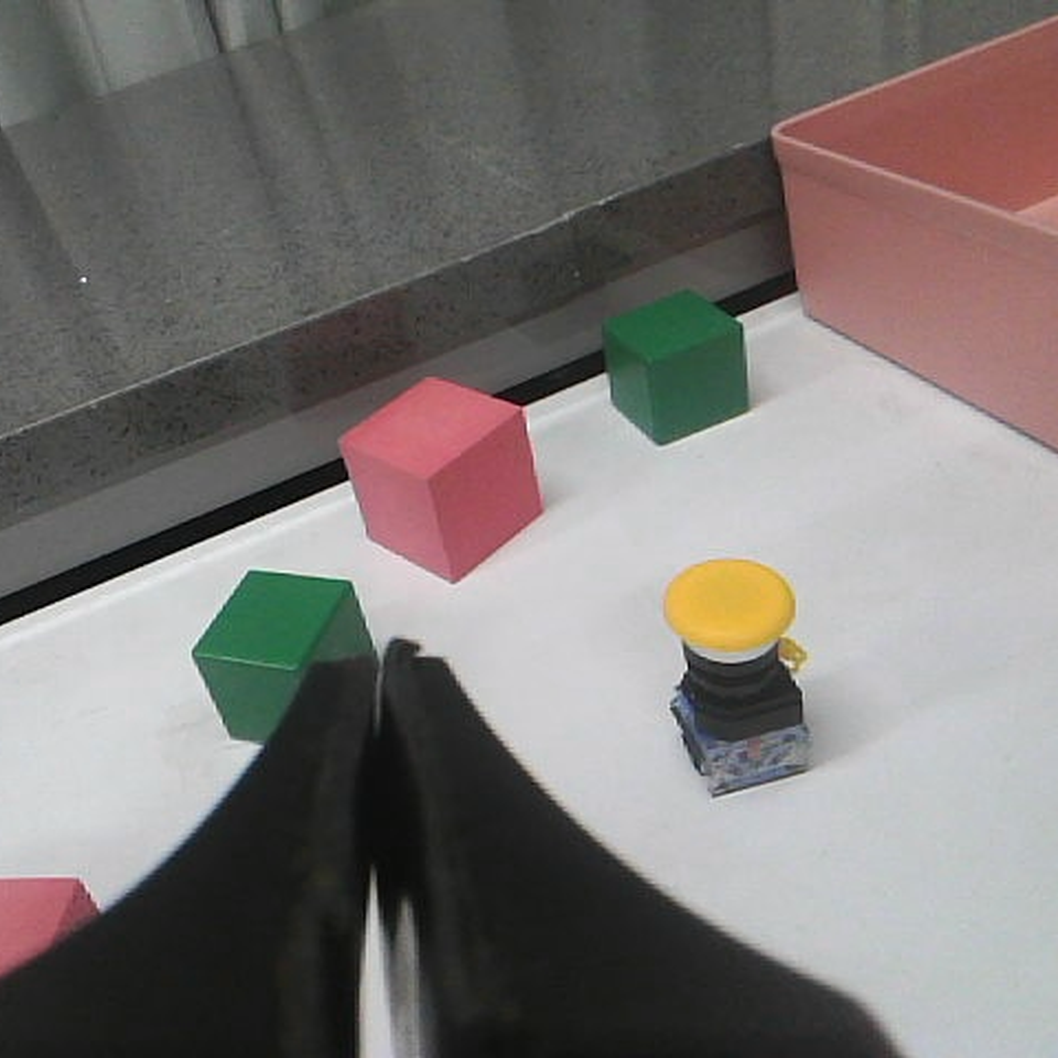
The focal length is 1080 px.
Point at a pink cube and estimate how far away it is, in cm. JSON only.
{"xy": [439, 461], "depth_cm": 45.6}
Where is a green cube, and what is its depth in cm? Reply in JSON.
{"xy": [281, 622], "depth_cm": 41.3}
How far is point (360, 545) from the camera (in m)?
0.521
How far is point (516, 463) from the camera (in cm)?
48.2
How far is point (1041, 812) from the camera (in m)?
0.331
